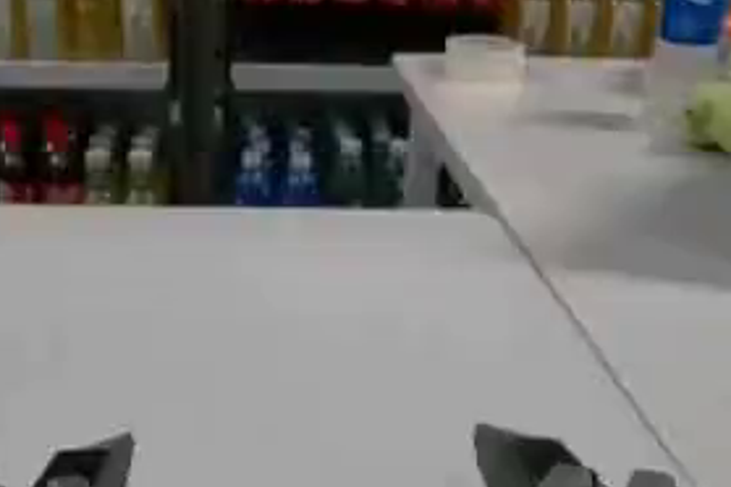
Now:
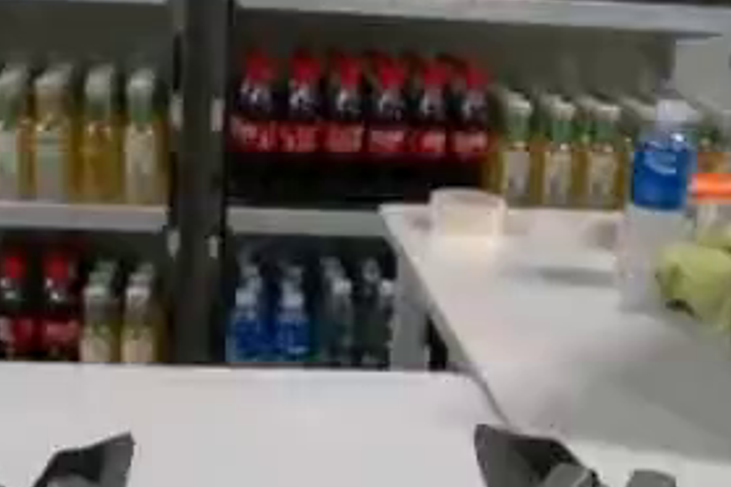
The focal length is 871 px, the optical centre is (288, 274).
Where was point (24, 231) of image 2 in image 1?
[19, 92]
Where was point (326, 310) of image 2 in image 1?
[335, 170]
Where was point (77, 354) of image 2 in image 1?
hidden
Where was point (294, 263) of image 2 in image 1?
[302, 124]
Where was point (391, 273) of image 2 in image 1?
[403, 130]
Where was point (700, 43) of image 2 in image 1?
out of view
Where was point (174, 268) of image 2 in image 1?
[177, 127]
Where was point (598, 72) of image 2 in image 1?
out of view
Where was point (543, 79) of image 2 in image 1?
out of view
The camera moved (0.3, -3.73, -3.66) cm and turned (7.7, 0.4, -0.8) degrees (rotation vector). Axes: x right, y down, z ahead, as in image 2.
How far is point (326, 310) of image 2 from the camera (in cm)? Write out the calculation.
In image 1: (335, 170)
Lens distortion: small
With the camera's turn undone = (335, 170) rotated by (-7.7, -0.4, 0.8) degrees = (329, 288)
Disparity in y = 288 - 310 = -22 px
Pixels from centre = 288 - 274 = 14 px
Depth = (focal length * move down - pixels from centre * move ahead) / disparity = (871 * (-3.73) - 14 * (-3.66)) / (-22) = (-3248.83 - (-51.24)) / (-22) = -3197.59 / (-22) = 145.3 cm
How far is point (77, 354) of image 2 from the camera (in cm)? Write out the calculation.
In image 1: hidden, so can't triangulate
Depth ≈ 148.0 cm
